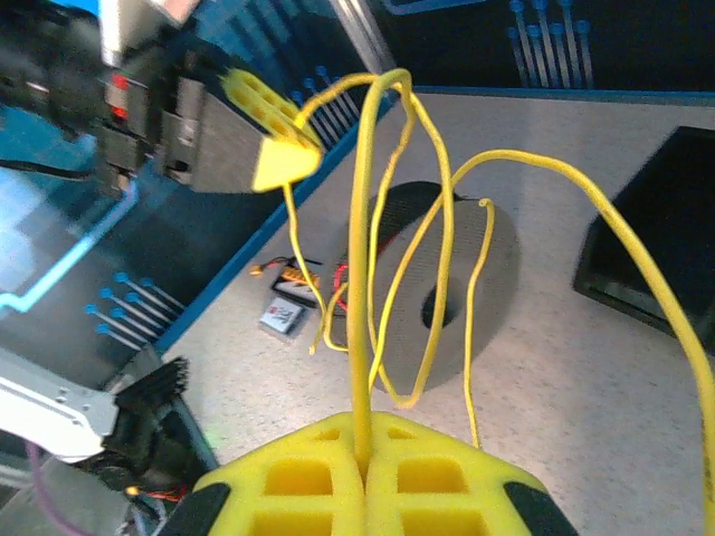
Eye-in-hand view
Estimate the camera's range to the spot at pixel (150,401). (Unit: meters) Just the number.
0.676
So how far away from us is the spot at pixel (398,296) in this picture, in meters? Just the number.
0.367
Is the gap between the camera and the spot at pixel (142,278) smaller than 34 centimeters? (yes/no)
No.
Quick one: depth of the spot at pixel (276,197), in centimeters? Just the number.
88.6
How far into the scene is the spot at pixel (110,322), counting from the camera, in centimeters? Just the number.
77.4
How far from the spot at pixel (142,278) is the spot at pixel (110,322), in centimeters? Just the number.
9.6
